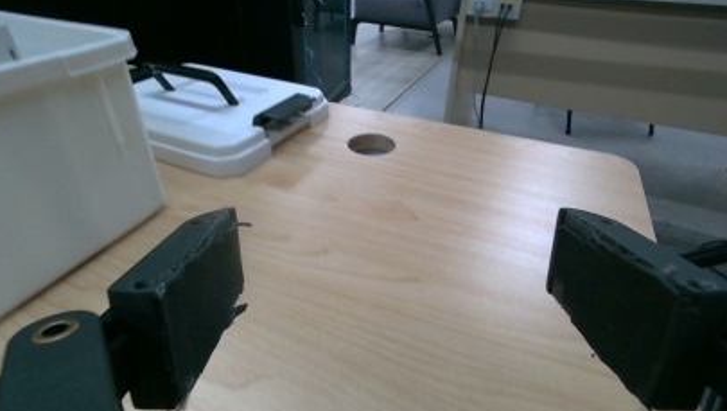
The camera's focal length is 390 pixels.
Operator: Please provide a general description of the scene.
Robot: A pale wooden tabletop with a round hole near its far edge is seen between two black gripper jaws. A white plastic container and a flat white piece with a black handle and latch stand on the left. Behind the table are a chair, a light-coloured panel and some cables.
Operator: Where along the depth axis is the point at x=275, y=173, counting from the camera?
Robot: about 35.3 cm
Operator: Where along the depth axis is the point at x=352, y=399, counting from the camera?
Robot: about 18.6 cm
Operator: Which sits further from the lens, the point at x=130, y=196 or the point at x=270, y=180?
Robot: the point at x=270, y=180
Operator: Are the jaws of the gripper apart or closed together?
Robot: Apart
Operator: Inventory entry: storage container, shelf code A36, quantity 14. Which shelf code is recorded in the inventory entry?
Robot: A36
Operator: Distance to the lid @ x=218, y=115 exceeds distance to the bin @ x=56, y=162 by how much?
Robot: about 16.6 cm
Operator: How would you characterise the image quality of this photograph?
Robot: The image is somewhat soft and grainy, with muted indoor lighting.
